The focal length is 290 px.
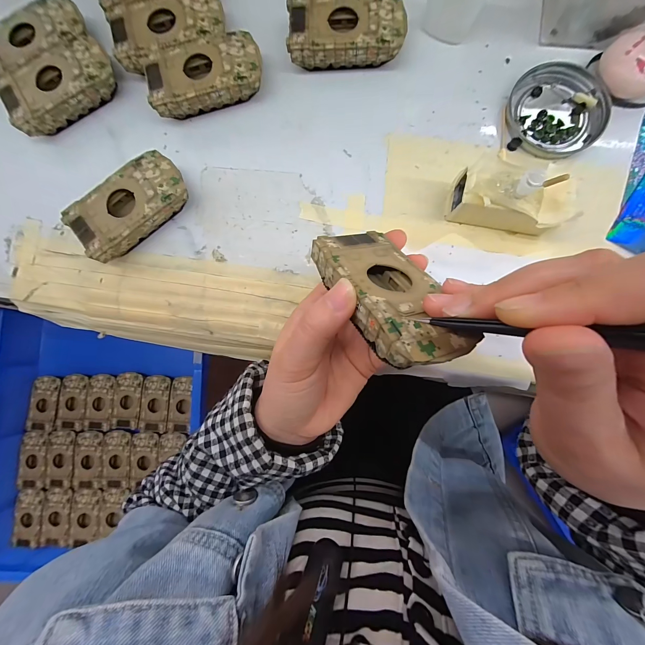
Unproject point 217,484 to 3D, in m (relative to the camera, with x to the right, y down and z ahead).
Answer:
(-0.078, 0.121, 0.216)

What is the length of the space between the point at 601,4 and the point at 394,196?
0.222 metres

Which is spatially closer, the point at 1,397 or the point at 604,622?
the point at 604,622

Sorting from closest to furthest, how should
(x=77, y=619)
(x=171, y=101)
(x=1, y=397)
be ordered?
(x=77, y=619), (x=171, y=101), (x=1, y=397)

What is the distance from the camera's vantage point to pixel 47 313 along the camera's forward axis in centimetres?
26.7

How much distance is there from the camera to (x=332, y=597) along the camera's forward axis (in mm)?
157

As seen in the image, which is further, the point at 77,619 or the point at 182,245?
the point at 182,245

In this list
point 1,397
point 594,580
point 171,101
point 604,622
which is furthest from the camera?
point 1,397

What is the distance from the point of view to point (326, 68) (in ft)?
0.846

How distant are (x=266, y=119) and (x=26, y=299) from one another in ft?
0.881

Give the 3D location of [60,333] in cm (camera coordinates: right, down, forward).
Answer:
(-51.6, 2.2, 57.1)

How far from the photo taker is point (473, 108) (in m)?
0.254

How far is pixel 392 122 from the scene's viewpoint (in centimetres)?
25.4

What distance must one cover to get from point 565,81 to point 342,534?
0.405 meters

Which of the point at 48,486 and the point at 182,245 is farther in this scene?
the point at 48,486

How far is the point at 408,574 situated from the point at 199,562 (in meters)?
0.121

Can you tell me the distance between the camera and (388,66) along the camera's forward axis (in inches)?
10.12

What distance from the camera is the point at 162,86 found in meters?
0.241

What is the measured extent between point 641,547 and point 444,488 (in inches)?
5.68

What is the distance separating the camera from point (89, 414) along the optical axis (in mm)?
522

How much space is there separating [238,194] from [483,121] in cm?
22.3

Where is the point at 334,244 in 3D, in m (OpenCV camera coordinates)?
(0.007, -0.045, 0.167)

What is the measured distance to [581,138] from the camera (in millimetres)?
247
